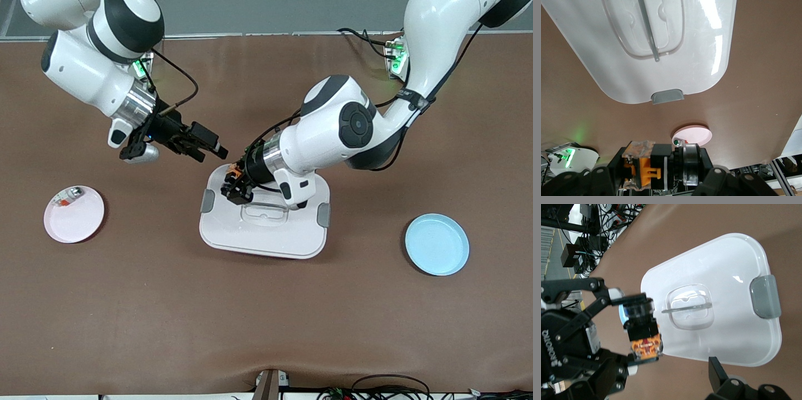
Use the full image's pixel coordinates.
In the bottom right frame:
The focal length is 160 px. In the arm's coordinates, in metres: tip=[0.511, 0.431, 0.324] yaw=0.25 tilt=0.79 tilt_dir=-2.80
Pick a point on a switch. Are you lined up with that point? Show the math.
Switch: at (643, 326)
Spot straight below the gripper: (733, 323)
Offset right in the picture ≈ -0.041 m
Offset up in the picture ≈ 0.026 m
Picture right, in the arm's axes = (cos(yaw), sin(yaw)) = (cos(0.25), sin(0.25)) = (0.969, 0.247)
Picture up, in the arm's axes = (-sin(yaw), cos(yaw)) = (-0.247, 0.969)
Move = offset right × picture right + offset up × picture up = -0.041 × (0.969, 0.247) + 0.026 × (-0.247, 0.969) = (-0.046, 0.015) m
Target = tip + move = (0.511, 0.431) + (-0.046, 0.015) = (0.465, 0.446) m
Length of the move = √((-0.046)² + 0.015²) = 0.048 m
Lined up (within 0.02 m)? 0.048 ≥ 0.02, so no
